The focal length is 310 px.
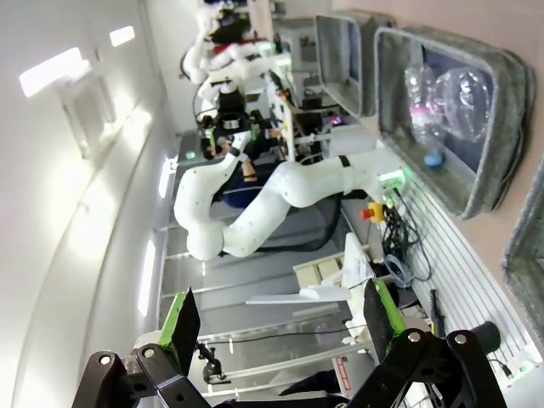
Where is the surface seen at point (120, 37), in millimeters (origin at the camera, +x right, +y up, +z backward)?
(-2211, 2560, -3726)

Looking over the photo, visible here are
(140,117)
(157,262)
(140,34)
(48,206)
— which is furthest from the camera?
(140,34)

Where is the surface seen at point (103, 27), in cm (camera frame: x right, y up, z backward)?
(-215.5, 237.2, -311.4)

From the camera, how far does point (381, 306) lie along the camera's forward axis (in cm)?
11.8

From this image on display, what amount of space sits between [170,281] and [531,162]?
398.4cm

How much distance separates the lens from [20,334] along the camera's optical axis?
124.9 cm

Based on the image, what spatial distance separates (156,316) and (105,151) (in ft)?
6.255

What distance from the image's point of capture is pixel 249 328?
3.415 meters

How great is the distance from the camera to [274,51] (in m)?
2.342

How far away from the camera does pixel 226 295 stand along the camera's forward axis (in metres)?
3.657

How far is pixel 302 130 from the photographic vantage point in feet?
8.507

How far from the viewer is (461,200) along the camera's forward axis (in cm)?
41.1

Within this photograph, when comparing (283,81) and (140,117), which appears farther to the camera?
(140,117)

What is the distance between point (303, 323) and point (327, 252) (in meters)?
1.048

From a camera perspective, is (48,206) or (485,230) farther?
(48,206)

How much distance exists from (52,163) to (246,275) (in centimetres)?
263.0

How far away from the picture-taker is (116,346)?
2.255 meters

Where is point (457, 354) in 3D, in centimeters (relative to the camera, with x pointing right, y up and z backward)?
(5.9, -4.5, -7.8)

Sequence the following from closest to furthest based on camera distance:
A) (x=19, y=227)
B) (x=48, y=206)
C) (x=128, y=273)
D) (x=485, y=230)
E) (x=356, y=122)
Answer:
(x=485, y=230) → (x=19, y=227) → (x=48, y=206) → (x=356, y=122) → (x=128, y=273)

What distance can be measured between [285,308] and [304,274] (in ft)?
2.259

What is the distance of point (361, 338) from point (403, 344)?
124.4 cm

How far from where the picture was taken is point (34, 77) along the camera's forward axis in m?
1.747

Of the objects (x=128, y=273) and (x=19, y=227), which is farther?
(x=128, y=273)
